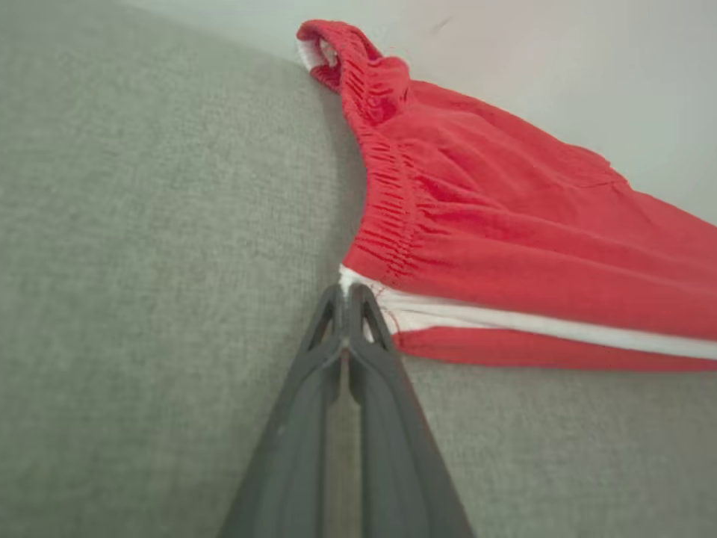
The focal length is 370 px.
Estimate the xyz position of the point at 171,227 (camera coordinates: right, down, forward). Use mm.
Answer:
(-52, -11, 97)

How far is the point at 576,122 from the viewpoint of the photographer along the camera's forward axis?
0.41 m

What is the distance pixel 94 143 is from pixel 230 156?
0.04m

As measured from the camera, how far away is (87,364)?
7.3 centimetres

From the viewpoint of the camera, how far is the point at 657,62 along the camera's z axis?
35.7 centimetres

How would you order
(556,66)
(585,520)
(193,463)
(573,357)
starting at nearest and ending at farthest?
(193,463), (585,520), (573,357), (556,66)

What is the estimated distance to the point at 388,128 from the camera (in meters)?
0.17

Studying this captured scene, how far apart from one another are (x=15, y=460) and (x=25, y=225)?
0.176ft

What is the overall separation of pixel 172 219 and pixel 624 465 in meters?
0.16

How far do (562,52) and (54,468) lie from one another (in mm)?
451

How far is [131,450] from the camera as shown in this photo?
0.07m

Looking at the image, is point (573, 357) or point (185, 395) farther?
point (573, 357)

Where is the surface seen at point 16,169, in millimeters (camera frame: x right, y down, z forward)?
(-91, -26, 88)

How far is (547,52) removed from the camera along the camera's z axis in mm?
344

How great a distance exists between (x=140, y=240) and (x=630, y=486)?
16.3 cm

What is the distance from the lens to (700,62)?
35.8 centimetres

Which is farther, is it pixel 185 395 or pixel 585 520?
pixel 585 520

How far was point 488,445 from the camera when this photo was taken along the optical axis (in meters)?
0.10

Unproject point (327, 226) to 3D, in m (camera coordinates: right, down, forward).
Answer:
(-0.010, -0.014, 0.119)

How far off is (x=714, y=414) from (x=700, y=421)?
0.59 inches

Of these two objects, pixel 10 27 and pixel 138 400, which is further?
pixel 10 27

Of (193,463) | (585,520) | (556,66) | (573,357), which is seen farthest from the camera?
(556,66)

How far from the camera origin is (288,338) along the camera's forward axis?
0.307 feet
